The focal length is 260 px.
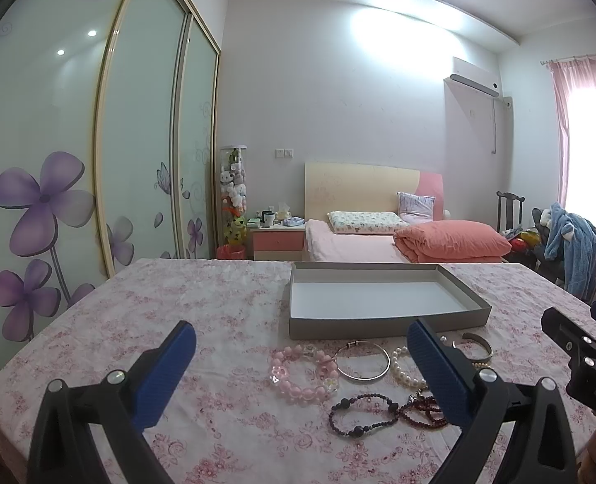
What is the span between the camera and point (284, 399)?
0.22m

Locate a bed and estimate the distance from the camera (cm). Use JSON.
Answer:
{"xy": [387, 241], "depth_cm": 186.0}

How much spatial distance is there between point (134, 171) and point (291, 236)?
1.39m

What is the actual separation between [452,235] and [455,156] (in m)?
1.66

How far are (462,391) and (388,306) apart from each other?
36.9 cm

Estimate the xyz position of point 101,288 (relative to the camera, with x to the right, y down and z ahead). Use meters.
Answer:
(-0.426, 0.094, 0.422)

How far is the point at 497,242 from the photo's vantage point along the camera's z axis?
4.080 feet

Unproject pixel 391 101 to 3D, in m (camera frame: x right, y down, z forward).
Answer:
(0.952, -1.468, 2.220)

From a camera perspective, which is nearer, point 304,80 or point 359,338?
point 359,338

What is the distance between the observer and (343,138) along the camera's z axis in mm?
2322

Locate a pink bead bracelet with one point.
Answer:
(302, 376)

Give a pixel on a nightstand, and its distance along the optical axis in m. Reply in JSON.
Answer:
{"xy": [277, 241], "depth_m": 2.190}

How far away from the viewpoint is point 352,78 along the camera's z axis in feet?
7.07

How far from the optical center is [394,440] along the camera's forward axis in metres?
0.17

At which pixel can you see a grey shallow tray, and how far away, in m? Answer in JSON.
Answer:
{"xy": [387, 329], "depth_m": 0.317}

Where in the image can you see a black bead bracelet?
(364, 415)

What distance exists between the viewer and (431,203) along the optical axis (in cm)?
233.9

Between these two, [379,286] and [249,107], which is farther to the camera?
[249,107]

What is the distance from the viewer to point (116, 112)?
0.81 metres

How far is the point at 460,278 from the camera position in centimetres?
51.5

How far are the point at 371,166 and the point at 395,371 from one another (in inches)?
92.44

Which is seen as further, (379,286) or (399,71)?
(399,71)

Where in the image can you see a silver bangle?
(364, 361)
